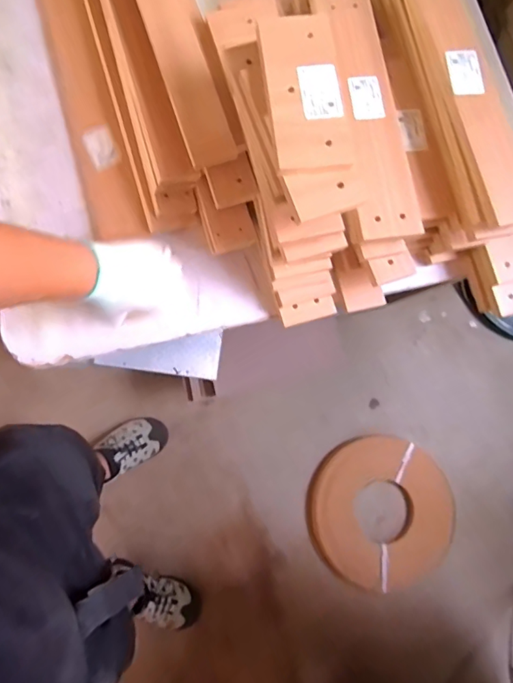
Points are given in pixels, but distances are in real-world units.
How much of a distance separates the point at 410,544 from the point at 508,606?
330 mm

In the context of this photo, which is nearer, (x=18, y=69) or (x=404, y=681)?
(x=18, y=69)

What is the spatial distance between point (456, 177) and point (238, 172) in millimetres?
274

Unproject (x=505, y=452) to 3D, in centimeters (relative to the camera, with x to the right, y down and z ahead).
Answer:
(70.7, 30.3, 147.6)

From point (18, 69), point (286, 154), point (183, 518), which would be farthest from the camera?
point (183, 518)

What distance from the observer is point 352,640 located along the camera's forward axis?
1448mm

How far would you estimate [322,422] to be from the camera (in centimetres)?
142.2

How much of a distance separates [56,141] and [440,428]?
125.4 cm

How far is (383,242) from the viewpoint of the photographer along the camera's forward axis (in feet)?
1.969

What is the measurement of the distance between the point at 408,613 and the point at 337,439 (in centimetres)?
53.7

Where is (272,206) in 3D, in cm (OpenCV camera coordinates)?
(1.8, -15.4, 51.3)

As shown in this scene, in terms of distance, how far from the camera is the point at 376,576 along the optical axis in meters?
1.392

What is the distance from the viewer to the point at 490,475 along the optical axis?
1.507 meters

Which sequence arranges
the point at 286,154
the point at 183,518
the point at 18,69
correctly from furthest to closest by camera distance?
the point at 183,518
the point at 18,69
the point at 286,154

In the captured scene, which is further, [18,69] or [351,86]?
[18,69]

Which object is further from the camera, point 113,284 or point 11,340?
point 11,340

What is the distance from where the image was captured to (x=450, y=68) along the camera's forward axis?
0.568 meters

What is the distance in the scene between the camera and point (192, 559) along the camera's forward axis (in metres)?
1.314

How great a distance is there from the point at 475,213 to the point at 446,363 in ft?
3.094

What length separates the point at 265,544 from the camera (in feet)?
4.386

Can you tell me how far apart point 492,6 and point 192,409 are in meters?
1.689

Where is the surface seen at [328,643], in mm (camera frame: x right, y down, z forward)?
(189, 817, 1447)

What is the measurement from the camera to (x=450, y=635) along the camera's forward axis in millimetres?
1466
